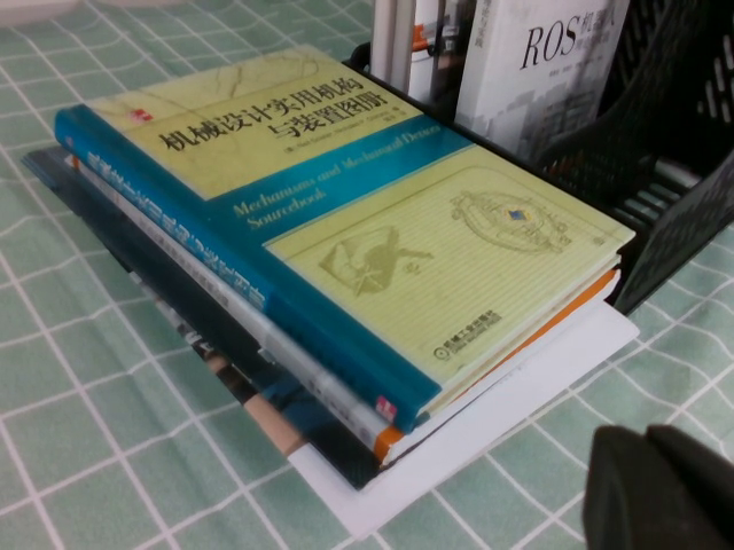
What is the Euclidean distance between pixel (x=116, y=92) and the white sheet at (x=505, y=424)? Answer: 16.4 in
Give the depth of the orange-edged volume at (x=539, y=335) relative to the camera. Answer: 13.0 in
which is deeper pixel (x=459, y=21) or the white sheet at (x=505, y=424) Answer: pixel (x=459, y=21)
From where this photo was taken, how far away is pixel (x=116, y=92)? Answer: 21.9 in
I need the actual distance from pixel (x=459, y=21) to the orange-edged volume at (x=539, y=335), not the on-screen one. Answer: 8.7 in
